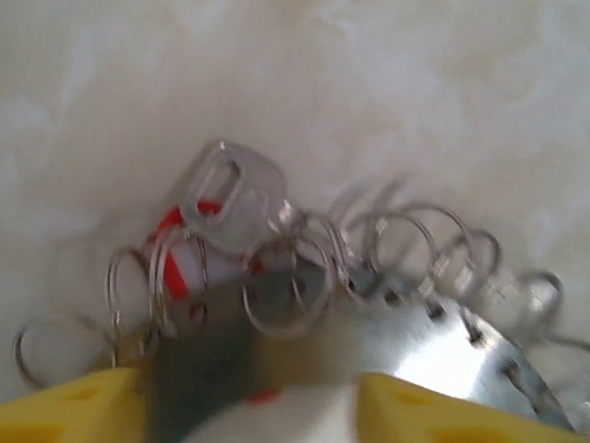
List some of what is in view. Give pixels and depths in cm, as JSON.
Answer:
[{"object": "silver key", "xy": [231, 190], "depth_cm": 11.8}, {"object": "red key", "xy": [178, 259], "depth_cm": 11.5}]

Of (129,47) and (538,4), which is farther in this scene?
(538,4)

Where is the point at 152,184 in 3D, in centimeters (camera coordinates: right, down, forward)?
(-3.3, -0.9, 11.5)

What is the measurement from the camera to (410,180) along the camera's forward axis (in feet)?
0.418

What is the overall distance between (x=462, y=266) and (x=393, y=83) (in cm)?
4.8

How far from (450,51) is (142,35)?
0.252 feet

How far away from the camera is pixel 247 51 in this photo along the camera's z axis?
120mm

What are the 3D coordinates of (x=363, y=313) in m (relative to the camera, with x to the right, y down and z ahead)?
(0.016, 0.022, 0.124)

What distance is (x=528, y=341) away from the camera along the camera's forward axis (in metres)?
0.132

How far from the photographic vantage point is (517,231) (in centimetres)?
13.3

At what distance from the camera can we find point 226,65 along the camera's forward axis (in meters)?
0.119

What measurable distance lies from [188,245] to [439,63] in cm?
7.8

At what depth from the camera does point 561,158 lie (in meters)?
0.136

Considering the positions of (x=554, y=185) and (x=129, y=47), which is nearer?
(x=129, y=47)

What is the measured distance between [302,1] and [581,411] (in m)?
0.124

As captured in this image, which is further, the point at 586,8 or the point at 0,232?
the point at 586,8

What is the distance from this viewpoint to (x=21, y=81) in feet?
0.358

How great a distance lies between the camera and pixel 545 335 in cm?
13.3
